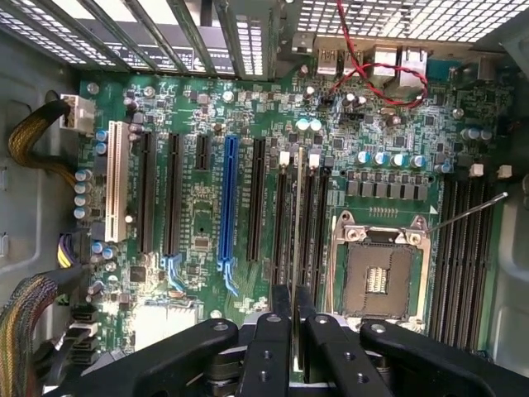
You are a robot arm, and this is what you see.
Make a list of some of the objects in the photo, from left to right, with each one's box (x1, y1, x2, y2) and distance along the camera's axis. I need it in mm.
1. multicolored cable bundle: [0, 275, 59, 397]; 164 mm
2. multicolored cable bundle: [8, 100, 75, 187]; 172 mm
3. multicolored cable bundle: [57, 234, 79, 268]; 206 mm
4. green motherboard: [79, 62, 512, 352]; 241 mm
5. white expansion slot: [105, 121, 129, 242]; 223 mm
6. black expansion slot: [136, 132, 156, 253]; 230 mm
7. blue expansion slot: [160, 254, 183, 292]; 231 mm
8. black memory slot: [163, 135, 184, 256]; 229 mm
9. black expansion slot: [195, 135, 211, 171]; 230 mm
10. blue expansion slot: [217, 136, 239, 296]; 234 mm
11. black expansion slot: [246, 138, 266, 261]; 231 mm
12. black memory slot: [270, 170, 287, 285]; 238 mm
13. black memory slot: [299, 170, 316, 285]; 241 mm
14. black memory slot: [311, 168, 330, 307]; 240 mm
15. black expansion slot: [430, 176, 493, 350]; 245 mm
16. black memory slot: [469, 185, 493, 349]; 242 mm

